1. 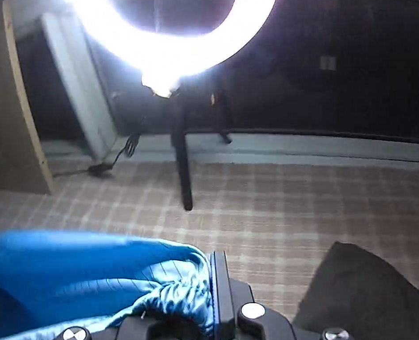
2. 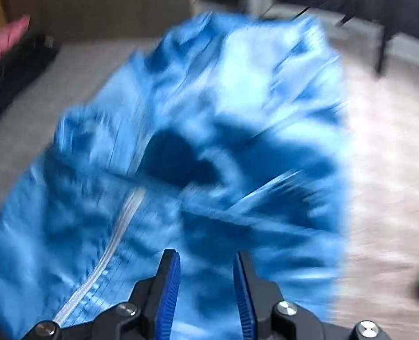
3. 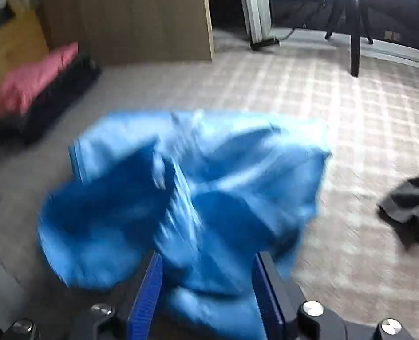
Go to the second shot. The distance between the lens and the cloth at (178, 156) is 22 cm.
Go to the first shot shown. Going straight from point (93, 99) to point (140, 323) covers 50 cm.
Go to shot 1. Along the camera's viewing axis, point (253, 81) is 45 cm out.
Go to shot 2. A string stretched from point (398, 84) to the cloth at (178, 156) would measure 33 cm.
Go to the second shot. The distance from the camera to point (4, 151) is 31 cm.
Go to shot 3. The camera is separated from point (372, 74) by 43 cm.
